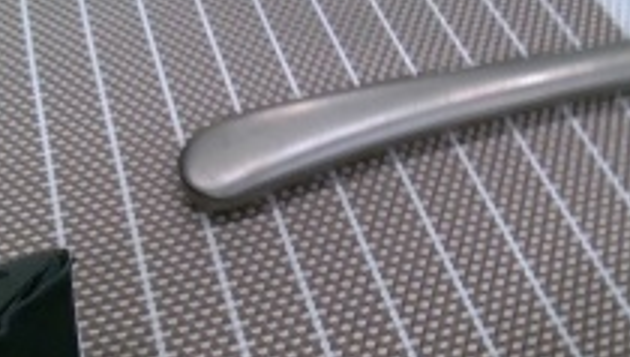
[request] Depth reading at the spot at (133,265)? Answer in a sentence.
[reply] The depth of the spot at (133,265) is 114 mm.
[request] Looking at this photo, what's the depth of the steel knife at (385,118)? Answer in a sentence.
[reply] The z-distance from the camera to the steel knife at (385,118) is 131 mm.
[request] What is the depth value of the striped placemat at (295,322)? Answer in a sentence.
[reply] The z-distance from the camera to the striped placemat at (295,322) is 108 mm.
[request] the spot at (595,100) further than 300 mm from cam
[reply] no
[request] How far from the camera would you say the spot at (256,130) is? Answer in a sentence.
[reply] The estimated depth of the spot at (256,130) from the camera is 127 mm.
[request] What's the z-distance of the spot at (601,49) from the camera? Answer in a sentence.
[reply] The estimated depth of the spot at (601,49) from the camera is 144 mm.
